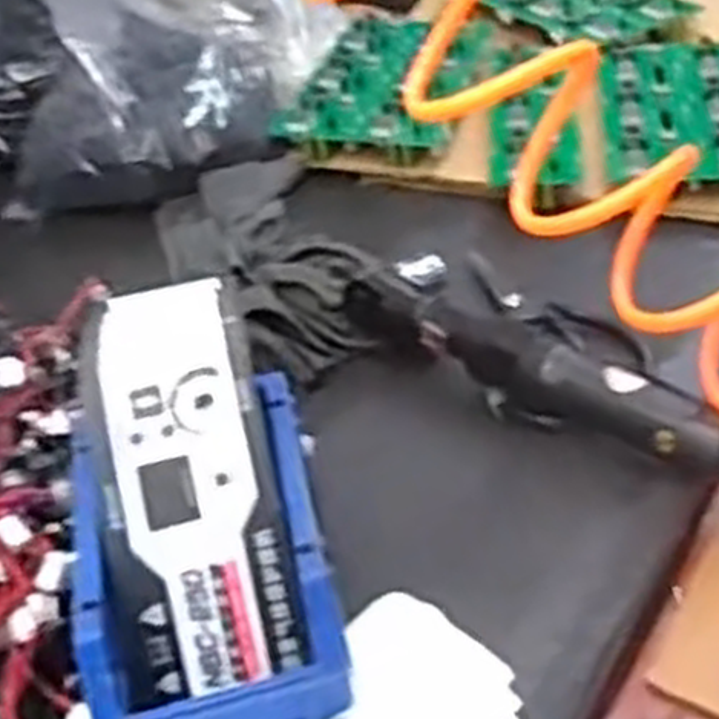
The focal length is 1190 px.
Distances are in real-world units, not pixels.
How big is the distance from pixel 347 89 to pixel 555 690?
1.698 ft

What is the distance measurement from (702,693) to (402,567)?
0.506 feet

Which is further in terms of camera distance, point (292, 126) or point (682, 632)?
point (292, 126)

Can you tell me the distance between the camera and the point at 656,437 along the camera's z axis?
586 millimetres

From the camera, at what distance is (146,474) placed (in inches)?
20.85

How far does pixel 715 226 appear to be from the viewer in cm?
78.7

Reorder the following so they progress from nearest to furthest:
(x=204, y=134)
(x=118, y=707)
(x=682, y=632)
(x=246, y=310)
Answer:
(x=118, y=707) → (x=682, y=632) → (x=246, y=310) → (x=204, y=134)

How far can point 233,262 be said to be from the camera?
70.8 cm

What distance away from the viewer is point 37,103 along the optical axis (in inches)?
34.99

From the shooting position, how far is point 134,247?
870mm

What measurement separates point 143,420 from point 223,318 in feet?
0.218

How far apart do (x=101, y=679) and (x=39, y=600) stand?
0.188ft

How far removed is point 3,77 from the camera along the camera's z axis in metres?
0.903

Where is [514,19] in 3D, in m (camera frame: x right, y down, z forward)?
(0.133, -0.295, 1.002)

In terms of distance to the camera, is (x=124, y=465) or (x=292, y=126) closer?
(x=124, y=465)

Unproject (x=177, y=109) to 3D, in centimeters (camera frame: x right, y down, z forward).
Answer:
(-12.6, -17.5, 83.6)

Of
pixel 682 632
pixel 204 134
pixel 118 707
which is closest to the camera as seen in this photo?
pixel 118 707

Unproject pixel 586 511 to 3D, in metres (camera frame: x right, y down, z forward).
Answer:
(0.113, 0.075, 0.592)

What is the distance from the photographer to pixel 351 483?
65.0cm

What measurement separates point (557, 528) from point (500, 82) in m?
0.220

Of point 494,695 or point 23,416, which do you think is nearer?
point 494,695

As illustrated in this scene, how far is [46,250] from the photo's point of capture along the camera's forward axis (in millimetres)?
886

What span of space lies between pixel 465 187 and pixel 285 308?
209 mm
